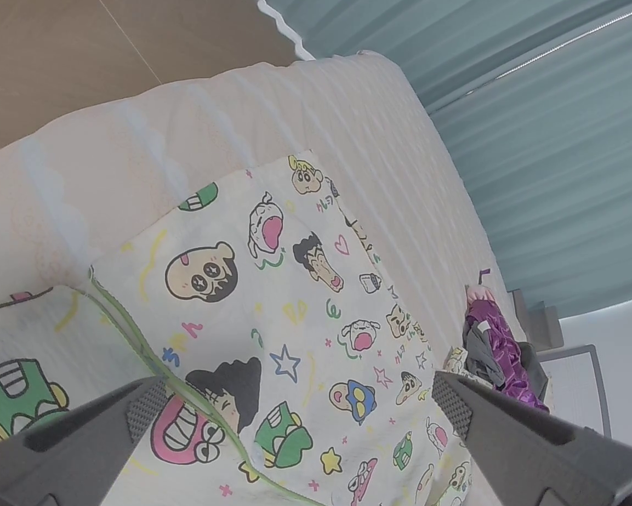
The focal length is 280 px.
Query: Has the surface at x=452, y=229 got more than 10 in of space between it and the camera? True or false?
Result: true
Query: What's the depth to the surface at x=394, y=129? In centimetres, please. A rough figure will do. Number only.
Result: 61
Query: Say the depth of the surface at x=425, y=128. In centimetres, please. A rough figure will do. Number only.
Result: 91
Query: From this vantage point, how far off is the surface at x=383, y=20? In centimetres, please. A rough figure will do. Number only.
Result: 115
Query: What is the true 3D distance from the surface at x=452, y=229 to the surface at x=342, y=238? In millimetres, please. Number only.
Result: 535
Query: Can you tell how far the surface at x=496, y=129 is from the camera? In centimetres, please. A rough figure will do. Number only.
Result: 123
